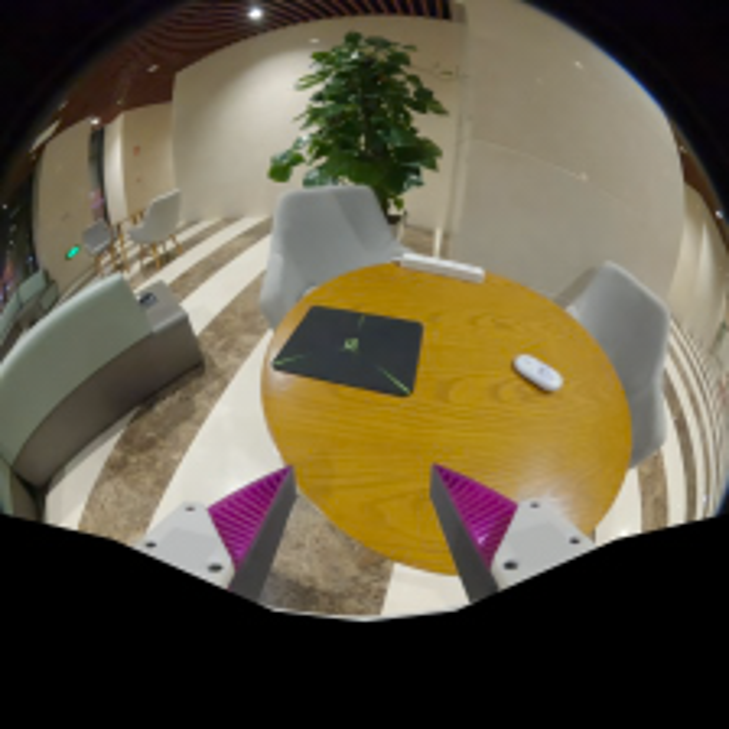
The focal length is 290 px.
<question>Does the small white mouse or the spot at pixel (333, 323) sit farther from the camera?</question>
<answer>The spot at pixel (333, 323)</answer>
<question>How far does the camera sit from the round wooden table at pixel (424, 440)?</question>
<answer>About 15 inches</answer>
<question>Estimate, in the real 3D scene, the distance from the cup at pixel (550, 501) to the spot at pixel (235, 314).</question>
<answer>I can't see the cup here.</answer>
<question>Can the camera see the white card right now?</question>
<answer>No</answer>
